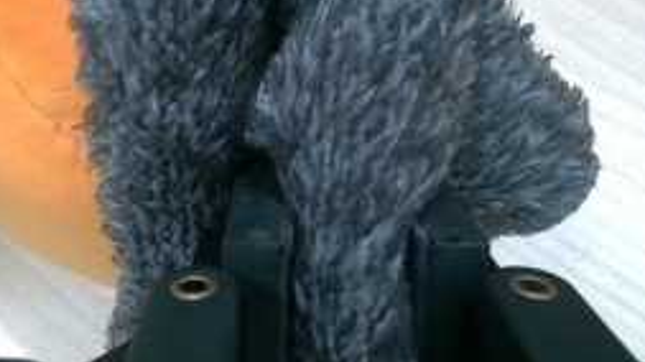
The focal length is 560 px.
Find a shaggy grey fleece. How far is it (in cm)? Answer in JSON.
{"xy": [302, 29], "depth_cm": 7.3}
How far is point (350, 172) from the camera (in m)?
0.07
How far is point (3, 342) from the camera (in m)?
0.17
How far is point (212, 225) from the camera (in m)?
0.09
